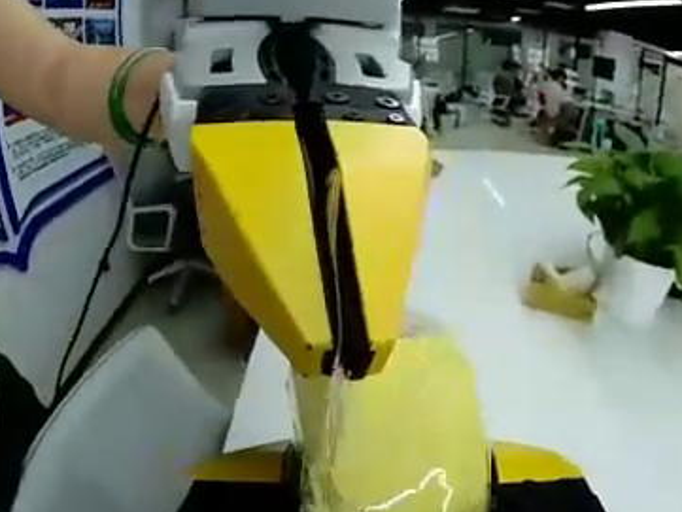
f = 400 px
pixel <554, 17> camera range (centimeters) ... 454
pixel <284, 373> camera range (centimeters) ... 56
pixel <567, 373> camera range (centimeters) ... 50
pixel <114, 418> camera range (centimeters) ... 34
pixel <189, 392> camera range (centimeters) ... 44
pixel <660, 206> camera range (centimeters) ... 46
